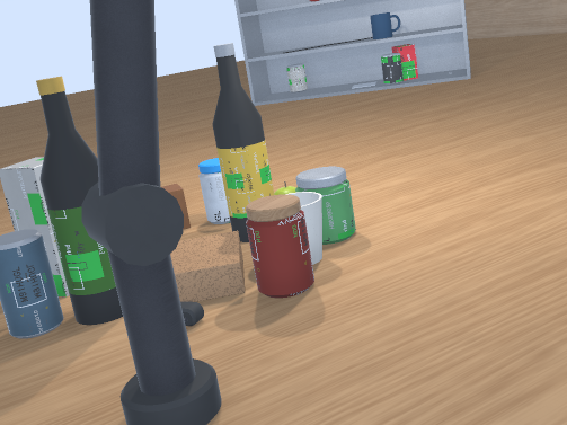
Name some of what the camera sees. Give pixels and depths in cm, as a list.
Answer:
- jar (280, 246): 82.1 cm
- can (25, 283): 83.1 cm
- bottle (64, 203): 81.7 cm

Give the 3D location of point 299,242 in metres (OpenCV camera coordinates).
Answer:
(0.019, 0.036, 0.830)

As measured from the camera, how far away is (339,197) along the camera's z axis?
3.242 ft

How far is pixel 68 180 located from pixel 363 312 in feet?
1.23

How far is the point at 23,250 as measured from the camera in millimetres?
823

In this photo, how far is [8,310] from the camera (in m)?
0.84

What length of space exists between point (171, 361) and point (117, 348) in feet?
0.70

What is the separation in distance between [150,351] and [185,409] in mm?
57

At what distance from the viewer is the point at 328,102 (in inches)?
98.08

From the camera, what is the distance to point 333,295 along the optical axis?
2.714 ft

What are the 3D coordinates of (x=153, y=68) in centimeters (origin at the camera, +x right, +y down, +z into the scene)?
(-10.4, -11.5, 55.0)

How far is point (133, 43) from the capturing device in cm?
53.1

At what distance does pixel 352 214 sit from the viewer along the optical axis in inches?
39.91

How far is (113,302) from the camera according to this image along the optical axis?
860 millimetres
